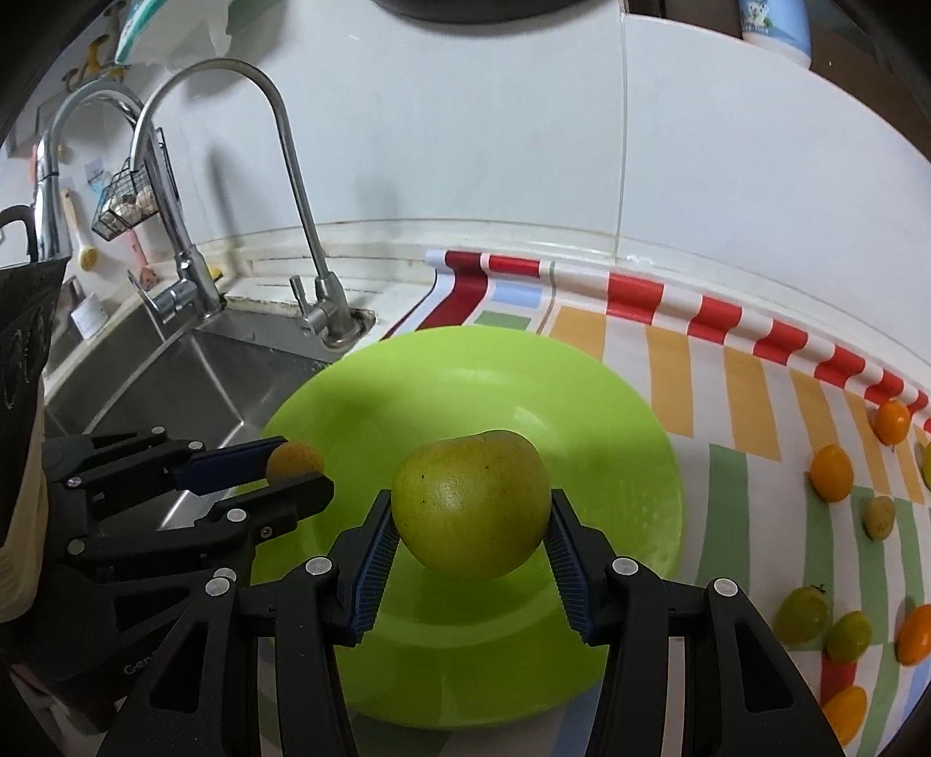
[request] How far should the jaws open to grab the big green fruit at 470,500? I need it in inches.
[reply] 1.8
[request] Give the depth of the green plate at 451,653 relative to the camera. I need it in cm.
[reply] 11.0
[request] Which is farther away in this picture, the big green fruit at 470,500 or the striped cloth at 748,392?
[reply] striped cloth
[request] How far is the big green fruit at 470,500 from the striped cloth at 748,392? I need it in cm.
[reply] 23.0
